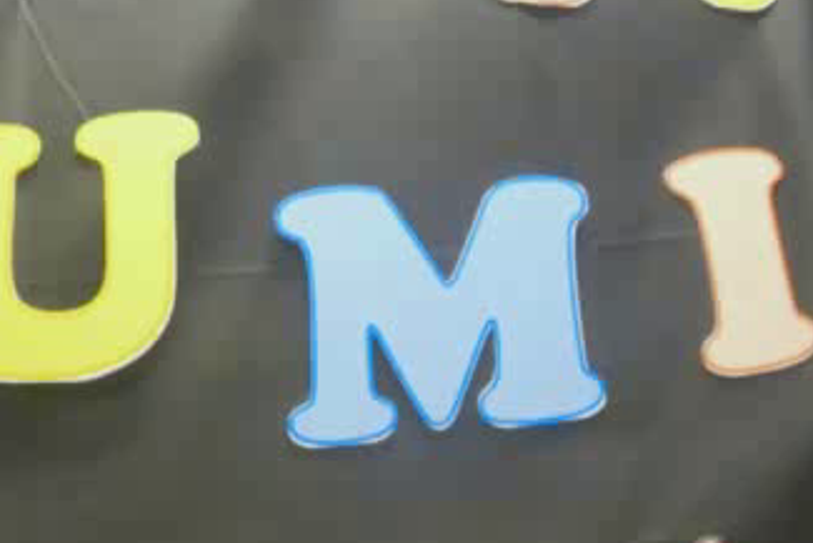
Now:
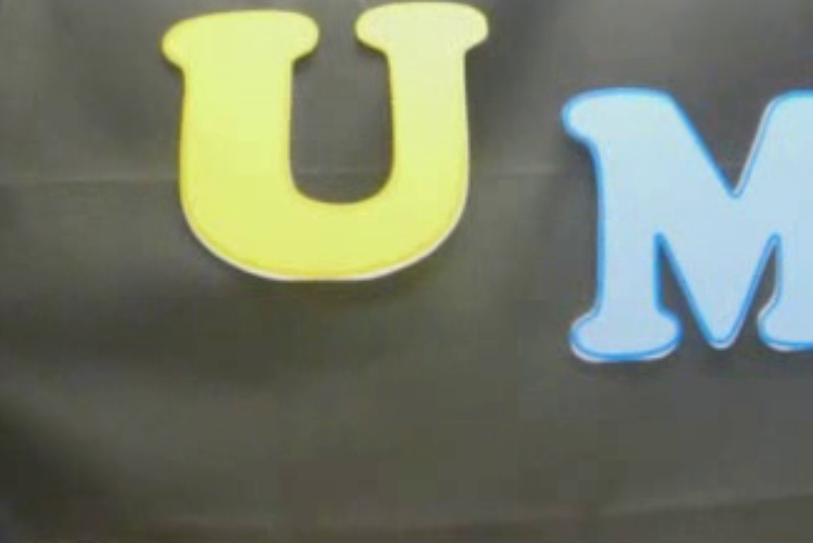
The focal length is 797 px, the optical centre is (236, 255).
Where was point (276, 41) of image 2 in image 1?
[1, 154]
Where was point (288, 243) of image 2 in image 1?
[13, 349]
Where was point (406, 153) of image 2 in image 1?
[119, 262]
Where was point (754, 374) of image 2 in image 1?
[477, 451]
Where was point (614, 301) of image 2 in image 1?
[328, 391]
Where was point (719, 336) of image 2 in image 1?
[437, 418]
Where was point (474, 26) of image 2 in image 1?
[185, 134]
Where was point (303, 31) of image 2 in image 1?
[26, 143]
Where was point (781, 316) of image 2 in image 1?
[502, 396]
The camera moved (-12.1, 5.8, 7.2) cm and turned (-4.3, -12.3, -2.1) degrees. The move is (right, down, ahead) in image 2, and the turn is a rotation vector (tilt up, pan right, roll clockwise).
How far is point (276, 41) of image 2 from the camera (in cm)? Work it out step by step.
Match in image 1: (1, 154)
Lens distortion: too large to triangulate
Depth by eye ≈ 88.6 cm
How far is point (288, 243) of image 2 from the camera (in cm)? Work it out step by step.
Match in image 1: (13, 349)
Lens distortion: too large to triangulate
Depth by eye ≈ 84.2 cm
